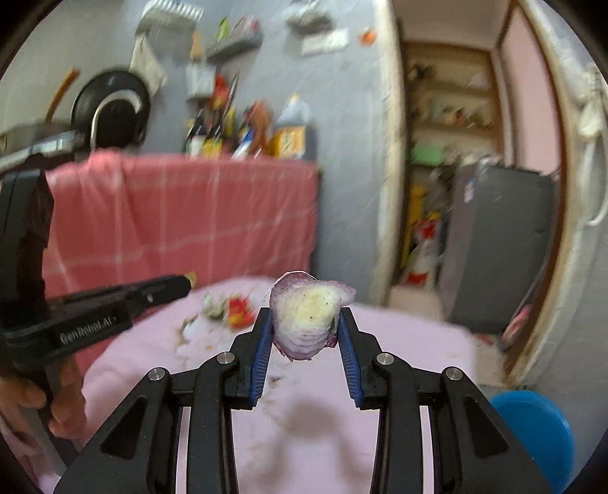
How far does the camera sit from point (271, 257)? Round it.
59 cm.

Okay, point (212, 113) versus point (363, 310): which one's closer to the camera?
Point (363, 310).

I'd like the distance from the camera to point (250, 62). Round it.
74 cm.

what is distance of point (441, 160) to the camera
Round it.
141 cm.

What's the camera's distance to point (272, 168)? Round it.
51 cm.

